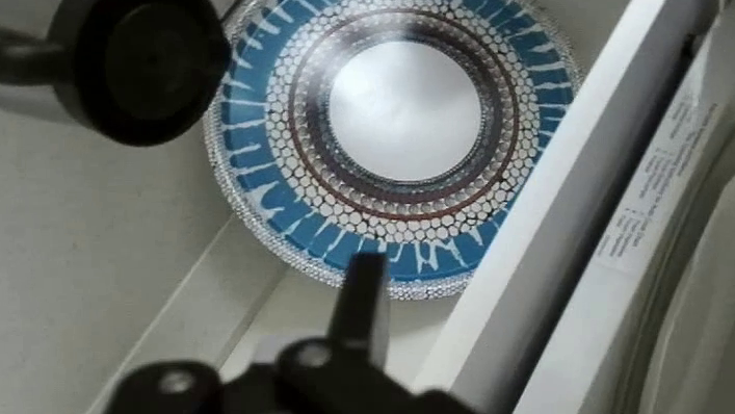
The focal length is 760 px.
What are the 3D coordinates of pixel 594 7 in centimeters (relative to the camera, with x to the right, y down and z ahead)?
(30.0, -26.4, 98.2)

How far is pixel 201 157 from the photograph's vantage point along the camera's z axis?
88.0 cm

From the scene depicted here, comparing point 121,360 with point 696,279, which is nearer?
point 696,279

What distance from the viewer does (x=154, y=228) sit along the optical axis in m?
0.862

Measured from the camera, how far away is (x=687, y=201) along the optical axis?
41.0cm

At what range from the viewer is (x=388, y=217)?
0.799 meters

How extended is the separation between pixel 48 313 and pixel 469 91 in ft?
1.622

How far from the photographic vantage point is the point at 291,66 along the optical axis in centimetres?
84.9

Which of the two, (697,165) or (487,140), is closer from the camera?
(697,165)

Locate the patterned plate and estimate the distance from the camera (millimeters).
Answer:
[400,114], 847 millimeters

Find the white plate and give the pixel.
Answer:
(708, 299)

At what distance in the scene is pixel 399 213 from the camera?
801 millimetres

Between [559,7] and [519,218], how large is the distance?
696 millimetres

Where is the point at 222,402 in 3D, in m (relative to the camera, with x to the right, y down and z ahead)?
(-0.020, 0.028, 0.112)

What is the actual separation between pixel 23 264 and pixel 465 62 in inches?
19.66

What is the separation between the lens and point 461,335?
36.2 centimetres

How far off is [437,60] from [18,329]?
511 millimetres

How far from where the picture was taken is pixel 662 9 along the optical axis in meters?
0.431
